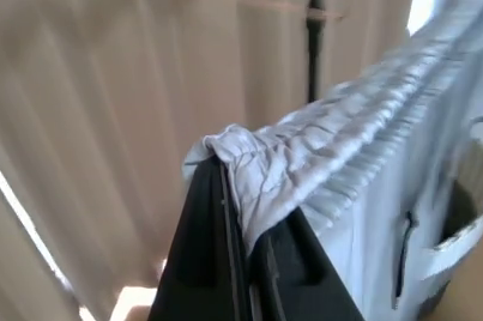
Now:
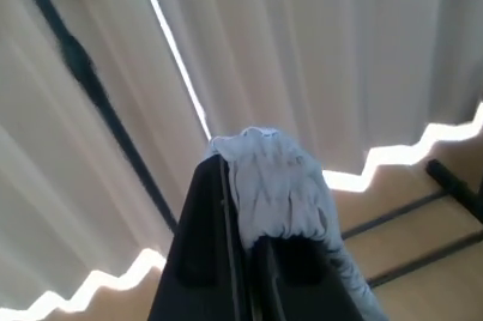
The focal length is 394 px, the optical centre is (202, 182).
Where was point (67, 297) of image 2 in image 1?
out of view
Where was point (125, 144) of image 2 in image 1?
out of view
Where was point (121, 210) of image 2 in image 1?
out of view
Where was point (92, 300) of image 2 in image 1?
out of view
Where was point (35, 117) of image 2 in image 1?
out of view
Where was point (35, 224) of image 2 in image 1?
out of view
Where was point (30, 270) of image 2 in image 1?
out of view
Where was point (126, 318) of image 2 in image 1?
out of view
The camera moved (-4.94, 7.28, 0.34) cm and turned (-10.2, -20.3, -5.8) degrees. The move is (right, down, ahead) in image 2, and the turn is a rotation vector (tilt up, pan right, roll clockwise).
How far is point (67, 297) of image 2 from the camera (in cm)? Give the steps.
Same point in image 1: out of view, so can't triangulate
Estimated depth ≈ 130.0 cm
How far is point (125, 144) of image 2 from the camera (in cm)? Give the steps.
Same point in image 1: out of view, so can't triangulate
Estimated depth ≈ 63.3 cm
